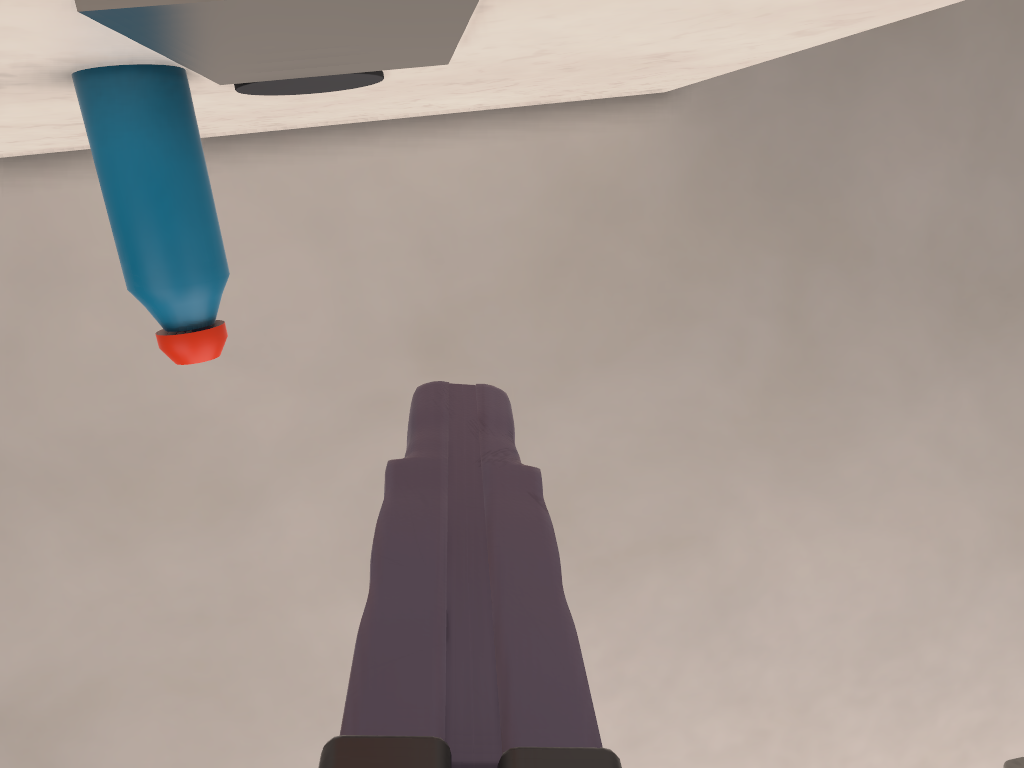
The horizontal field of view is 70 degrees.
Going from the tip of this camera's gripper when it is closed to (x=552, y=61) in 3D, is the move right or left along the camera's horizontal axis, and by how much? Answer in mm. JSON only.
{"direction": "right", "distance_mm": 40}

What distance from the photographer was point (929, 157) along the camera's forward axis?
0.96 m

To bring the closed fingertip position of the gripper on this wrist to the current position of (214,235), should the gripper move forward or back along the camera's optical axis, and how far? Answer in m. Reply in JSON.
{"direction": "forward", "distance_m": 0.216}

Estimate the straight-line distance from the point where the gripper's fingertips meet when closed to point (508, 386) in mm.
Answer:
787

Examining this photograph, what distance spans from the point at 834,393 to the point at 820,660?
0.45 meters

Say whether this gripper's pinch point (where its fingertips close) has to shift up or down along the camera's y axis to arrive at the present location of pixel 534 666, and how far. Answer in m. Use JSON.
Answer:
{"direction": "down", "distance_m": 0.026}

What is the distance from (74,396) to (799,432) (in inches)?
37.66

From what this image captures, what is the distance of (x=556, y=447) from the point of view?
3.247 feet

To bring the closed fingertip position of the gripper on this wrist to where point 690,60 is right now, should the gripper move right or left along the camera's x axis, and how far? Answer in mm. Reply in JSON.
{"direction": "right", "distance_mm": 153}

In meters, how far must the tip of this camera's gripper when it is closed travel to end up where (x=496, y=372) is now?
0.78

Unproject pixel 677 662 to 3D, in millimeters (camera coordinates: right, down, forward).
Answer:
(256, 430, 1120)

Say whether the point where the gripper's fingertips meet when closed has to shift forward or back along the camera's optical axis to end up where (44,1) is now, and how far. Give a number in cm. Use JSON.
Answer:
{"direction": "forward", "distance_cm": 5.6}

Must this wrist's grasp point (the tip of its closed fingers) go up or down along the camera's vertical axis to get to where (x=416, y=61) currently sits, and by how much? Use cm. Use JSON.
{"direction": "up", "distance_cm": 17.2}

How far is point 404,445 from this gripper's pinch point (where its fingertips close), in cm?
80.2

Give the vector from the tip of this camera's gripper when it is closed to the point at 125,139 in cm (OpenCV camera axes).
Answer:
(-17.3, -12.5, 18.0)

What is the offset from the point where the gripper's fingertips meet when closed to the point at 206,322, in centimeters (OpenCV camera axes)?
(-15.4, -4.1, 22.6)

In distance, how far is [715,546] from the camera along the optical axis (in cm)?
107.3

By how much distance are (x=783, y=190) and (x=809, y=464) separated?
396 mm

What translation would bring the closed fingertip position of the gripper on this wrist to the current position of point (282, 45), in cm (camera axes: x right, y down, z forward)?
(-8.0, -14.3, 12.3)

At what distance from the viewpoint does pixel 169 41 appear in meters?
0.26
